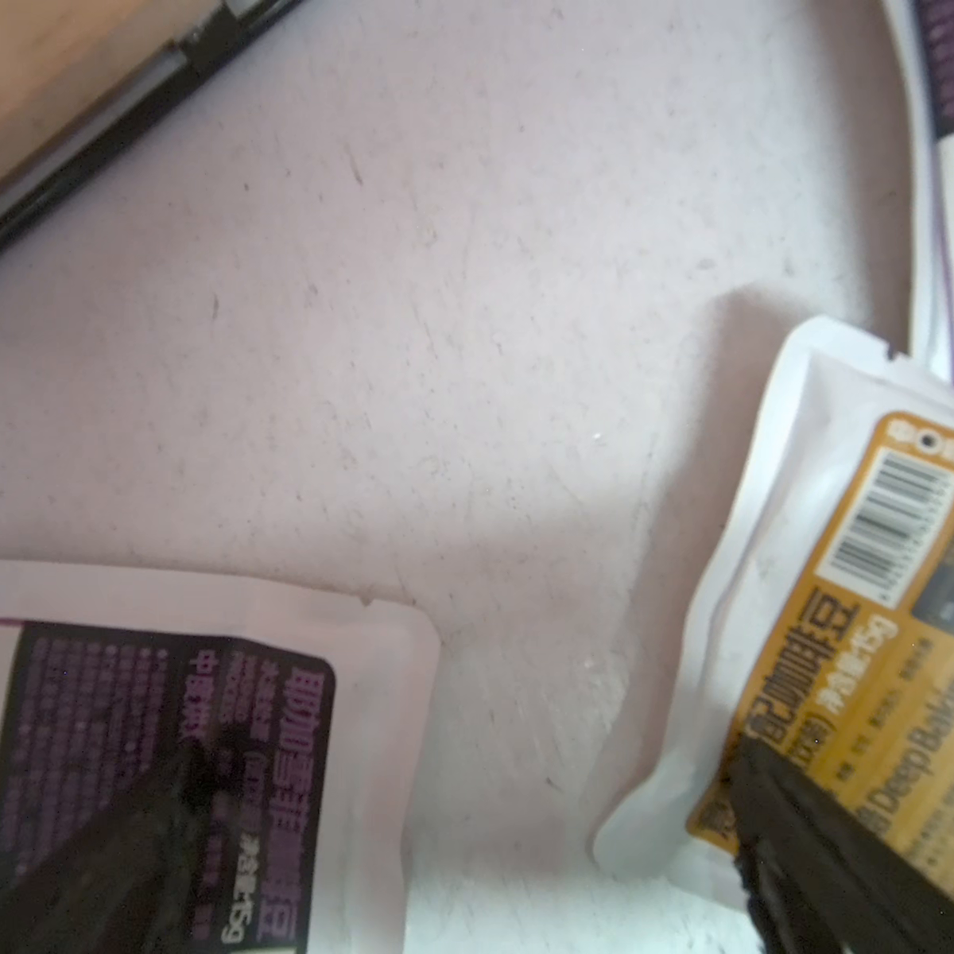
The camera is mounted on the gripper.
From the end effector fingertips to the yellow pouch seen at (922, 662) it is 3.0 inches.
